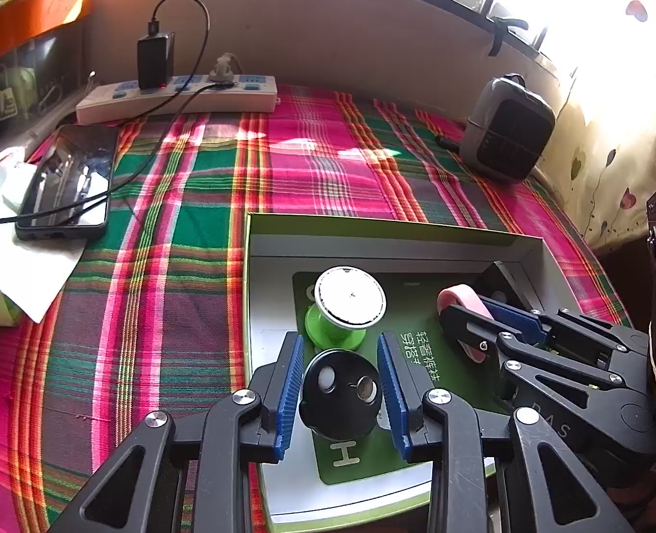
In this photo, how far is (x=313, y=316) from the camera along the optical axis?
151 millimetres

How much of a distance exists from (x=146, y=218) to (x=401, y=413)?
19.3 centimetres

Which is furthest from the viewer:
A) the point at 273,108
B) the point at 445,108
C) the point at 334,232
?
the point at 445,108

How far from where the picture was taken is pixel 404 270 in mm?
198

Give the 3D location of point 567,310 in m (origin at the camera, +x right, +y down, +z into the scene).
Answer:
(0.159, 0.030, 0.148)

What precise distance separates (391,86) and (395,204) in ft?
1.025

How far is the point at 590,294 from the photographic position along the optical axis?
254 millimetres

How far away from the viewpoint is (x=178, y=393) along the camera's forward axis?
4.71 inches

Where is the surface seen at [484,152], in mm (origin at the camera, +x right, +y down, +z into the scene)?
(197, -145, 317)

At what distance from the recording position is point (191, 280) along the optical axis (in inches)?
6.20

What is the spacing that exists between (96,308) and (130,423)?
7.0cm

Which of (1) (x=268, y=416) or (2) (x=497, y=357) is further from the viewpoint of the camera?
(2) (x=497, y=357)

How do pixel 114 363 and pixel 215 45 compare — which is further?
pixel 215 45

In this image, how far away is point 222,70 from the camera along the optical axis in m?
0.284

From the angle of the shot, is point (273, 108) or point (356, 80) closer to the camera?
point (273, 108)

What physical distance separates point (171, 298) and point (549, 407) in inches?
7.29

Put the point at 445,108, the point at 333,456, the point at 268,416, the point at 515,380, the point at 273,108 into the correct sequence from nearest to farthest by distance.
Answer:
the point at 268,416 < the point at 515,380 < the point at 333,456 < the point at 273,108 < the point at 445,108

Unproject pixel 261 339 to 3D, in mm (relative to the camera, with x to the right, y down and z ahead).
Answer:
(-34, 37, 146)

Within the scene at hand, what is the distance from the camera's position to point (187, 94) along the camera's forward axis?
261 mm

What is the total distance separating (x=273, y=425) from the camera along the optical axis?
0.070 meters

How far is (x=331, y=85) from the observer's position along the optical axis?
0.419 meters

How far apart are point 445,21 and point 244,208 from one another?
459 millimetres

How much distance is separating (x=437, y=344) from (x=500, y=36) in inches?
21.21
